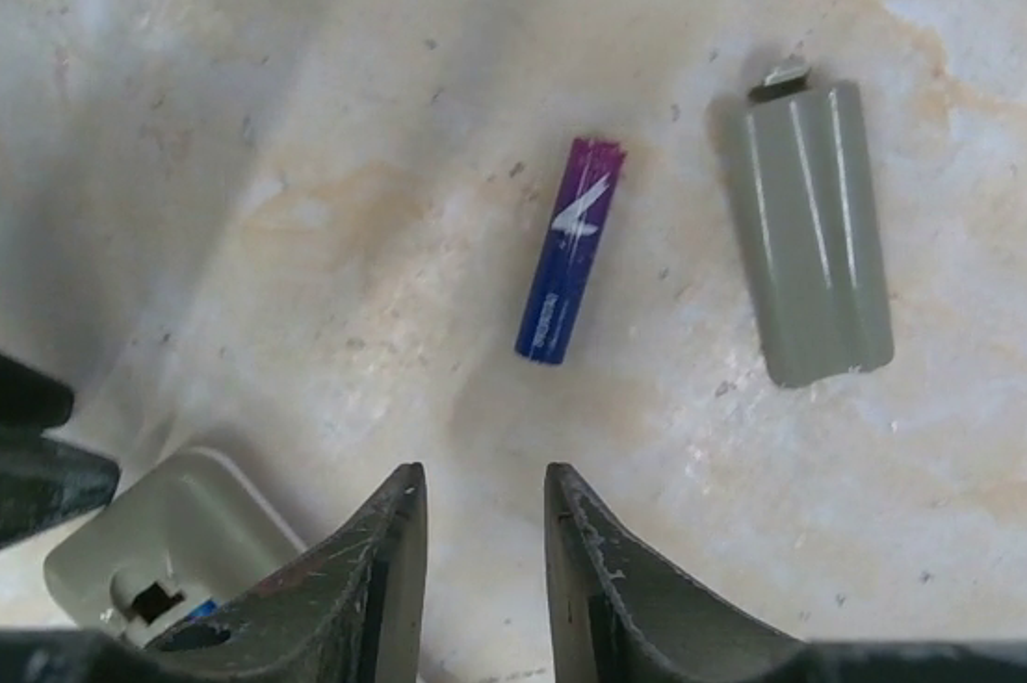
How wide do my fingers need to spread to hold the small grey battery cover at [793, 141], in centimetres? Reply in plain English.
2.5 centimeters

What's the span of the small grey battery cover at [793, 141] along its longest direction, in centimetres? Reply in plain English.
Approximately 6.0 centimeters.

